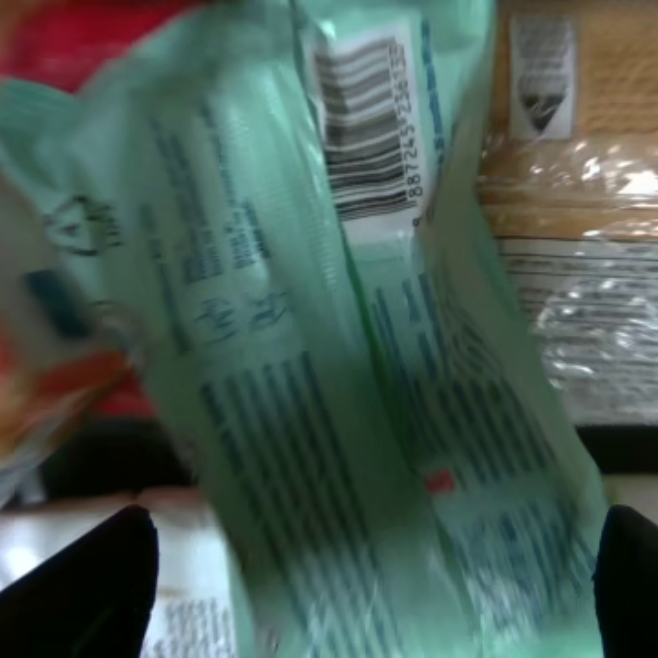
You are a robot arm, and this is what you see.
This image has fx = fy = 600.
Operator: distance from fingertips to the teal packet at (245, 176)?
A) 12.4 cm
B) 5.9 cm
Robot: B
